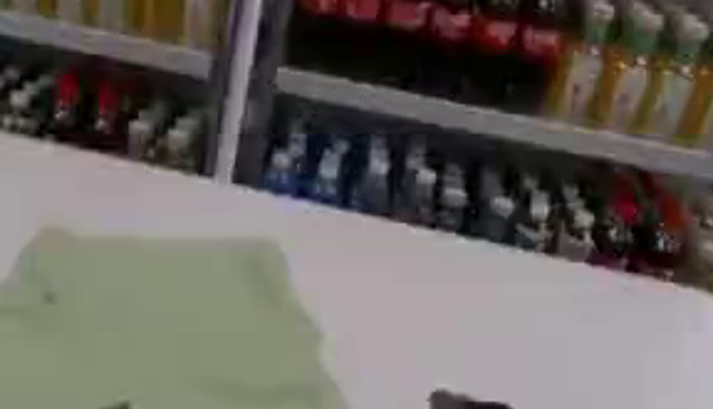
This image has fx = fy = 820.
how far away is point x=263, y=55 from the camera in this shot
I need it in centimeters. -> Roughly 131.1 centimeters.
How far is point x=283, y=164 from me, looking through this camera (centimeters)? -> Roughly 142.2 centimeters.
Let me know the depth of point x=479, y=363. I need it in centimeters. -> Roughly 51.1 centimeters.
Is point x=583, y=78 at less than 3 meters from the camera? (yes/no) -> Yes.
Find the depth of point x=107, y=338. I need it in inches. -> Roughly 17.5 inches.
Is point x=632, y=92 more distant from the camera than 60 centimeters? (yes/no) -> Yes.
